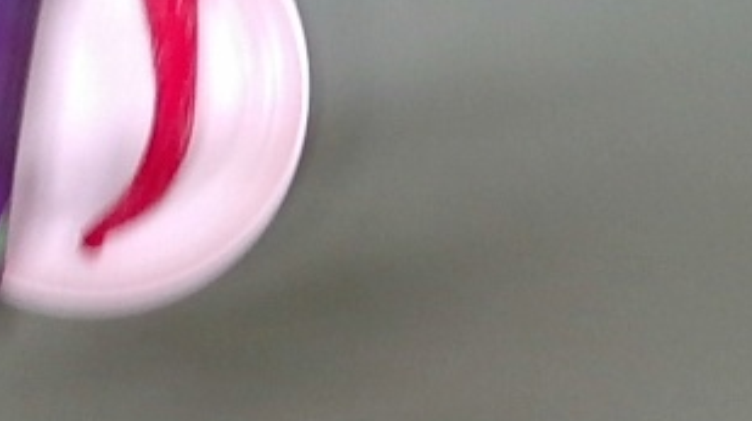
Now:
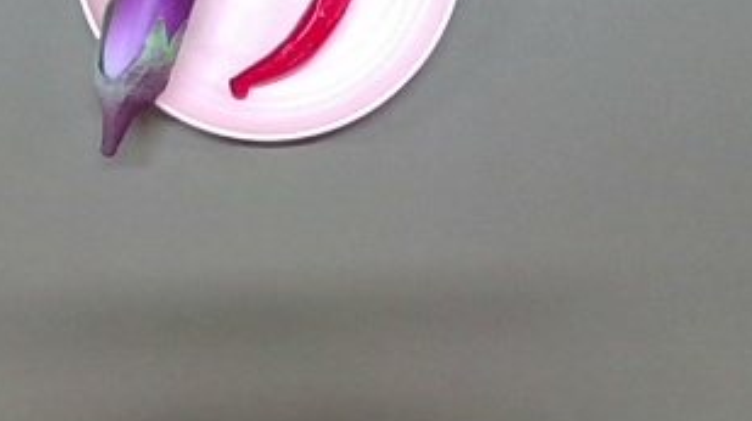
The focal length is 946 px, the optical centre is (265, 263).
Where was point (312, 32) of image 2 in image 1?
[160, 165]
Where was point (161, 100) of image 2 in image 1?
[6, 280]
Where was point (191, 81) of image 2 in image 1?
[35, 249]
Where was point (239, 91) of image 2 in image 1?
[93, 245]
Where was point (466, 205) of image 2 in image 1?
[363, 314]
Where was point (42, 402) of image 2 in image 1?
out of view
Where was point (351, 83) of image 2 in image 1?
[212, 217]
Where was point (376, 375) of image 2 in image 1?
out of view
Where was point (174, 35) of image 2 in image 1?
out of view
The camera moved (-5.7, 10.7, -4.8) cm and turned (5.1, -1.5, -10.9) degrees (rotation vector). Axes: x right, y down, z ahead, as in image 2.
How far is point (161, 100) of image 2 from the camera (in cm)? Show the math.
In image 1: (6, 280)
Lens distortion: small
Without the rotation = (6, 280) rotated by (-5.1, 1.5, 10.9) degrees = (25, 317)
Shift in y = 317 − 100 = 217 px
Pixels from centre = 317 − 263 = 54 px
Depth = (focal length × move down − pixels from centre × move ahead) ÷ shift = (946 × 10.7 − 54 × (-4.8)) ÷ 217 = (10122.2 − (-259.2)) ÷ 217 = 10381.4 ÷ 217 = 47.8 cm
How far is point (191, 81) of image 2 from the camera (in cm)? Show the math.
In image 1: (35, 249)
Lens distortion: small
Without the rotation = (35, 249) rotated by (-5.1, 1.5, 10.9) degrees = (60, 292)
Shift in y = 292 − 81 = 211 px
Pixels from centre = 292 − 263 = 29 px
Depth = (focal length × move down − pixels from centre × move ahead) ÷ shift = (946 × 10.7 − 29 × (-4.8)) ÷ 211 = (10122.2 − (-139.2)) ÷ 211 = 10261.4 ÷ 211 = 48.6 cm
